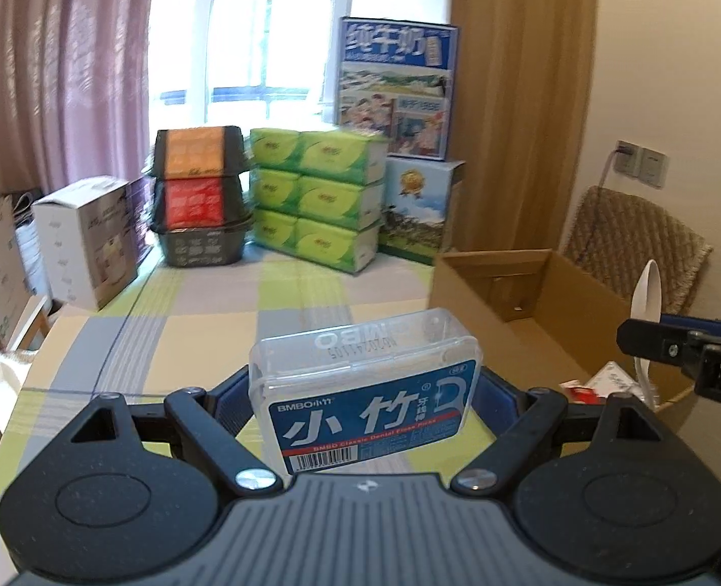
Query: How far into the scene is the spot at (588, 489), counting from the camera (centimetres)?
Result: 5.1 cm
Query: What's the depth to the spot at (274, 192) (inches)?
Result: 27.6 in
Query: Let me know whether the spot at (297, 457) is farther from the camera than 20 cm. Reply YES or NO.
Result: NO
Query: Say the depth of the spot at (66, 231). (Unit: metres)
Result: 0.447 m
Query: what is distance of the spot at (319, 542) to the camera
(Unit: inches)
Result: 1.8 in
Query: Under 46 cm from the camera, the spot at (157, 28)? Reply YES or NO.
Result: NO
